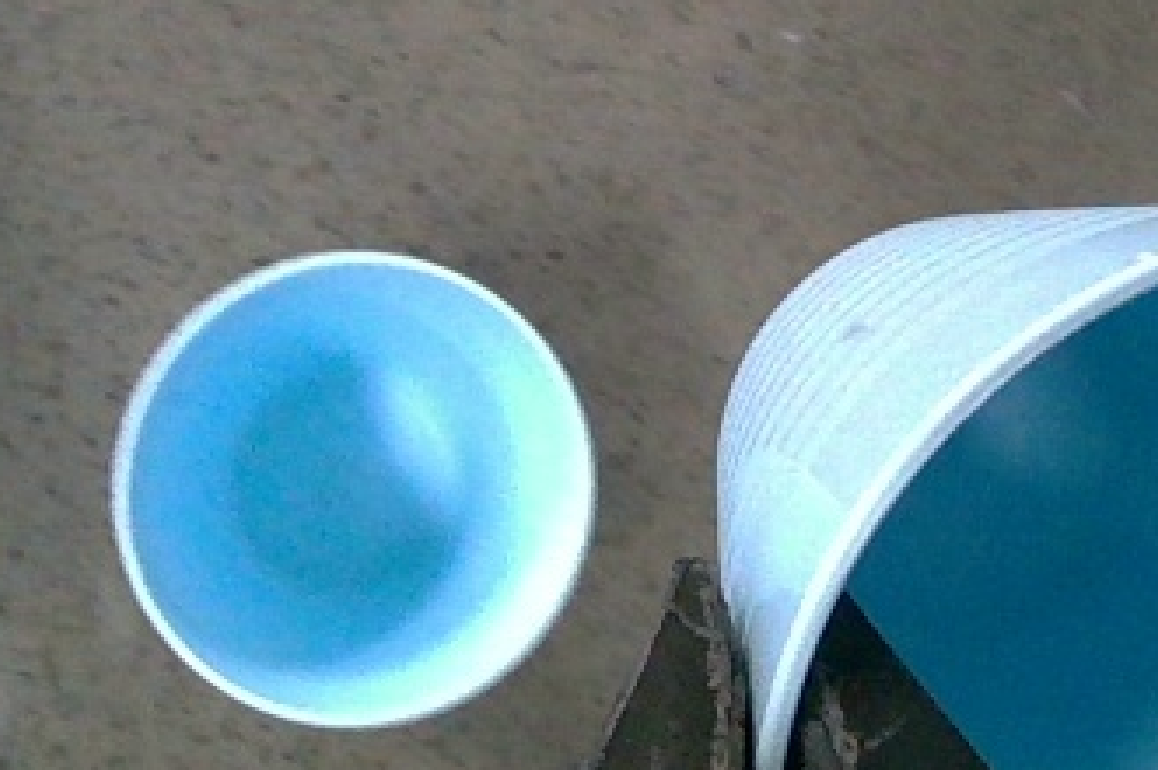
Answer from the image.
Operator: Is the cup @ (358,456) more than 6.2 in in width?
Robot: nope
